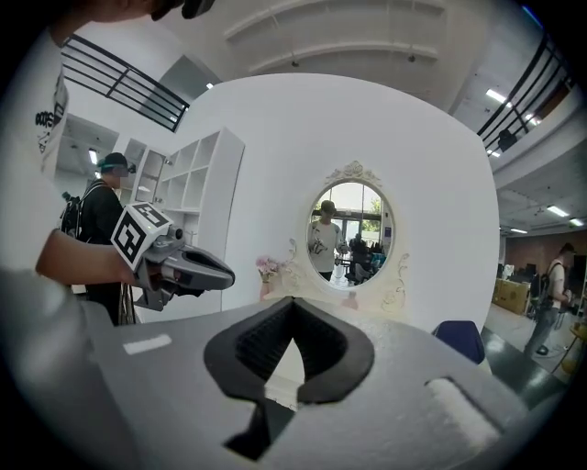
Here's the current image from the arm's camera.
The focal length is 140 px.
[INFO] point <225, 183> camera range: 90.7 cm
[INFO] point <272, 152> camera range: 87.7 cm
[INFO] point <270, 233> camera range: 84.6 cm
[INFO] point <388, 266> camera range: 56.5 cm
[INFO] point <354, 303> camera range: 57.0 cm
